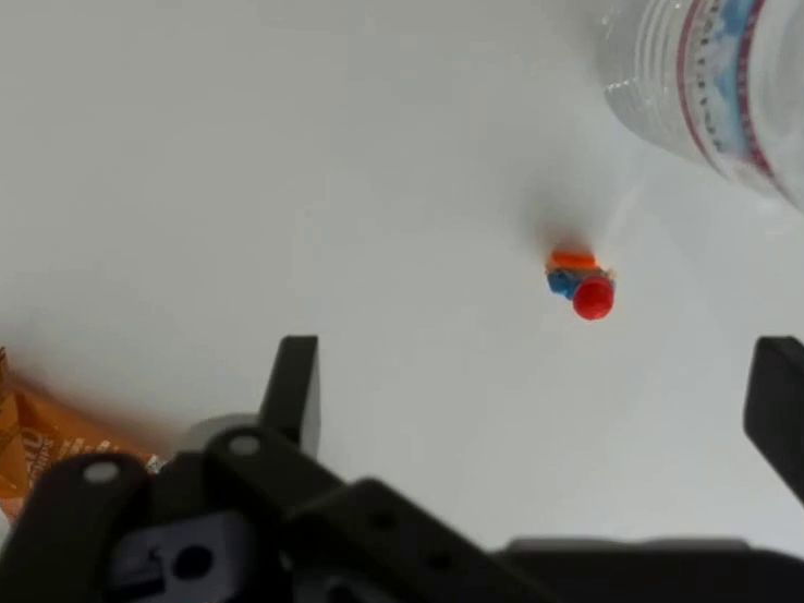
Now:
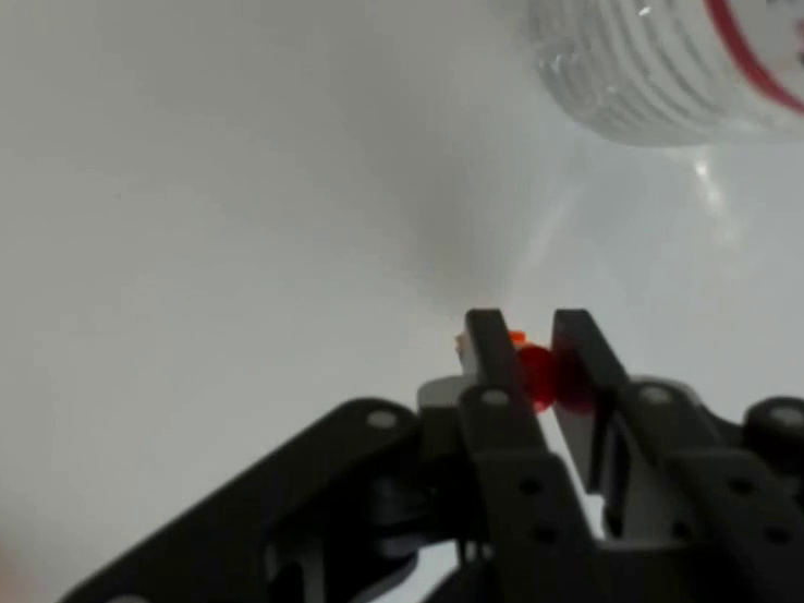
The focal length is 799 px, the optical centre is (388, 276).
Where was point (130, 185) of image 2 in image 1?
[314, 201]
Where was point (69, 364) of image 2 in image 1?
[283, 326]
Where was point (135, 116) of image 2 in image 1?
[314, 152]
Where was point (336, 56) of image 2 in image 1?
[454, 94]
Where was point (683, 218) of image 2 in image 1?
[732, 190]
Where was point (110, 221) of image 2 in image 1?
[303, 227]
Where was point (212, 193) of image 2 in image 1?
[372, 202]
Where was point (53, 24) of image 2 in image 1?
[253, 94]
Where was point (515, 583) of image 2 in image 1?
on the gripper
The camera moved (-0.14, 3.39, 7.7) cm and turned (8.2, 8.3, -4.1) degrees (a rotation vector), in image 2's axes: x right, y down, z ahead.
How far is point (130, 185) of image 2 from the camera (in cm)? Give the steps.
In image 1: (314, 201)
Lens distortion: small
Corrected for the turn = (314, 201) rotated by (-8.2, -8.3, 4.1) degrees = (197, 306)
Parallax in y = 306 - 185 = 121 px
Pixels from centre = 306 - 276 = 30 px
Depth = (focal length · move down - pixels from centre · move ahead) / parallax = (799 · 3.39 - 30 · 7.7) / 121 = (2708.61 - 231) / 121 = 2477.61 / 121 = 20.5 cm
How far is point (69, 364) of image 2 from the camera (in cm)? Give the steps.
In image 1: (283, 326)
Lens distortion: small
Corrected for the turn = (283, 326) rotated by (-8.2, -8.3, 4.1) degrees = (151, 434)
Parallax in x = 151 - 69 = 82 px
Pixels from centre = 151 - 388 = -237 px
Depth = (focal length · move right - pixels from centre · move ahead) / parallax = (799 · (-0.14) - (-237) · 7.7) / 82 = (-111.86 - (-1824.9)) / 82 = 1713.04 / 82 = 20.9 cm
